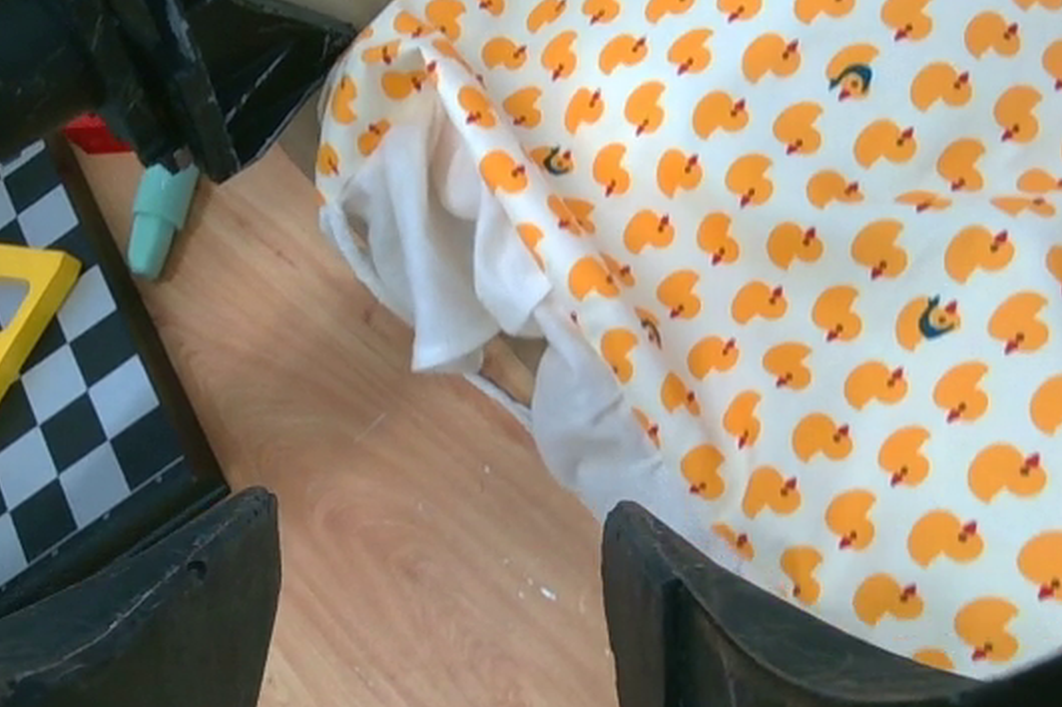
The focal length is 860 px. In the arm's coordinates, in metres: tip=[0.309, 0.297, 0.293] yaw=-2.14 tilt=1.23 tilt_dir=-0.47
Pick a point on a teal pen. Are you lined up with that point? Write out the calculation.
Teal pen: pixel (166, 208)
Spot straight below the gripper: (619, 635)
Offset right in the image ≈ -0.257 m
Offset up in the image ≈ 0.255 m
Image right, in the arm's axes = (cos(yaw), sin(yaw)) = (cos(-2.14), sin(-2.14)) = (-0.539, -0.842)
Image up, in the arm's axes = (-sin(yaw), cos(yaw)) = (0.842, -0.539)
Move = offset right × image right + offset up × image up = -0.257 × (-0.539, -0.842) + 0.255 × (0.842, -0.539) = (0.353, 0.079) m
Goal = tip + move = (0.309, 0.297) + (0.353, 0.079) = (0.662, 0.376) m
Distance to move = √(0.353² + 0.079²) = 0.362 m
Lined up (within 0.02 m)? 0.362 ≥ 0.02, so no
